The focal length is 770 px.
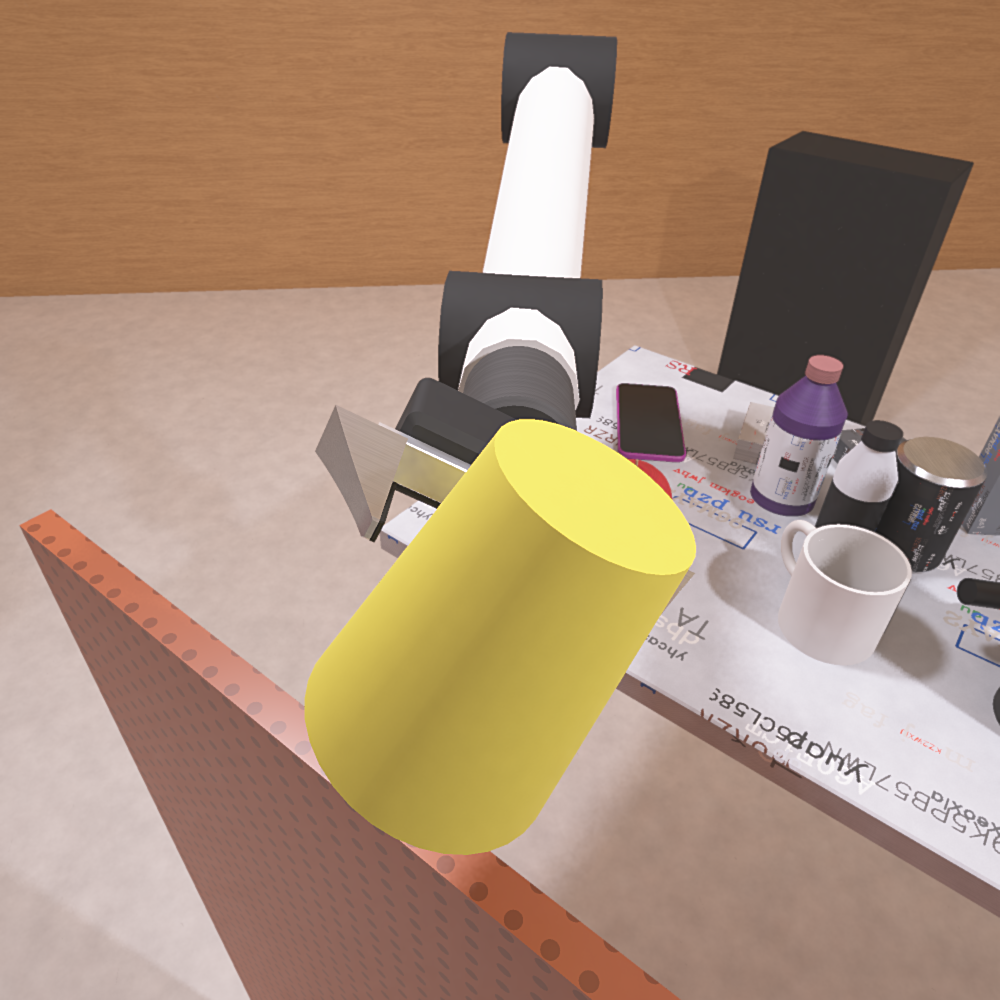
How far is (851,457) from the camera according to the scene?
0.669 meters

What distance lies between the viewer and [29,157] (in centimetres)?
281.6

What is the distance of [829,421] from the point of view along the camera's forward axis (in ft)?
2.350

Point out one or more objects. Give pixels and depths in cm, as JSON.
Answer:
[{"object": "can", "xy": [930, 498], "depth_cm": 66.9}, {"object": "mug", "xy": [835, 608], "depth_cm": 60.3}]

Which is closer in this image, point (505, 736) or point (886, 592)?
point (505, 736)

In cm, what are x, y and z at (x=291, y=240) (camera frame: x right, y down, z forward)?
(-84.8, -105.5, 312.4)

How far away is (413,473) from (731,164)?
10.940ft

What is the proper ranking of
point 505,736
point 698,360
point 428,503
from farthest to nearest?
point 698,360
point 428,503
point 505,736

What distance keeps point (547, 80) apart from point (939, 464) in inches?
18.09

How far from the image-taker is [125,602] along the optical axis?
0.422 m

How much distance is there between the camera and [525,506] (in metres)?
0.188

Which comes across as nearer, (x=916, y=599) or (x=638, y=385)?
(x=916, y=599)

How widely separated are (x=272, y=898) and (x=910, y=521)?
61.2 cm

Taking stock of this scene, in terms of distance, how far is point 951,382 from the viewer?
2.772 metres

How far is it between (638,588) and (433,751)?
0.074m

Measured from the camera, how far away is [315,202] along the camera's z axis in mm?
3043

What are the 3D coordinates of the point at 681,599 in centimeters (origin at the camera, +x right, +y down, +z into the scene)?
(16.3, 8.9, 69.1)

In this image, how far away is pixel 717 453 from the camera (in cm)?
86.9
